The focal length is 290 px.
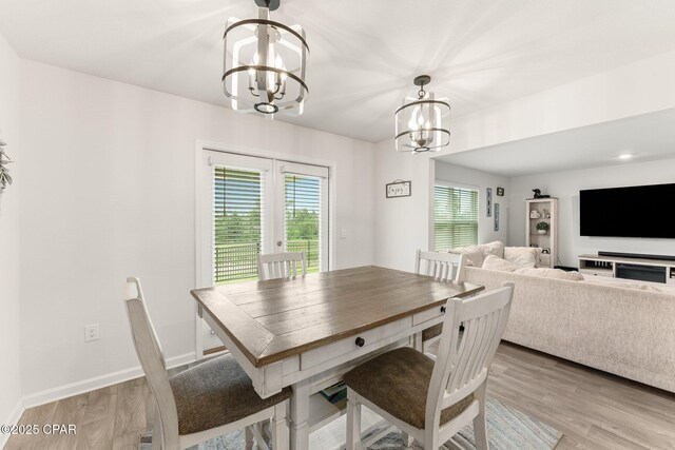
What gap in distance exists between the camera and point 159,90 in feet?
8.04

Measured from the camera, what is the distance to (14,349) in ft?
6.16

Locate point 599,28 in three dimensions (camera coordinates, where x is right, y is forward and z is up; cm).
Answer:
(152, 167, 114)

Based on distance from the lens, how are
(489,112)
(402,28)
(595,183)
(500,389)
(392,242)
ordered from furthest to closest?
(595,183) > (392,242) > (489,112) > (500,389) > (402,28)

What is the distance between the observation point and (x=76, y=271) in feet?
7.06

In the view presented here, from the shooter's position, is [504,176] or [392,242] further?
[504,176]

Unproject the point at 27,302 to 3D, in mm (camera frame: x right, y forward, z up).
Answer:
(-2131, 1992, -537)

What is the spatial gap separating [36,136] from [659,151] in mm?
7067

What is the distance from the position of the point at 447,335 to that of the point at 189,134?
8.77 feet

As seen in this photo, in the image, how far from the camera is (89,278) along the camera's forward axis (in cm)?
220

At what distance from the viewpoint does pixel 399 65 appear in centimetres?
206

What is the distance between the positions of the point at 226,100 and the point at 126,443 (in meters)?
2.59

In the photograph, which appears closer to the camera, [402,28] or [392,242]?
[402,28]

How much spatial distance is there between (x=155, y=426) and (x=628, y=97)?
3.47 meters

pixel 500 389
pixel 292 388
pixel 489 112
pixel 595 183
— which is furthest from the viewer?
pixel 595 183

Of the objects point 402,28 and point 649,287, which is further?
point 649,287

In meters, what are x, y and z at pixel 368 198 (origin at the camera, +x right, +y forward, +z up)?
(0.43, 4.04, 0.37)

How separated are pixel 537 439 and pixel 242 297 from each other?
186cm

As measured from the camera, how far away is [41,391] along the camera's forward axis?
2.02 metres

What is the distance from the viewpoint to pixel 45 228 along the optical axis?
205 centimetres

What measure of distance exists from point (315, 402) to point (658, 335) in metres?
2.42

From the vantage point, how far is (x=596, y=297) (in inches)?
89.5

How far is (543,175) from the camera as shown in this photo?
6035mm
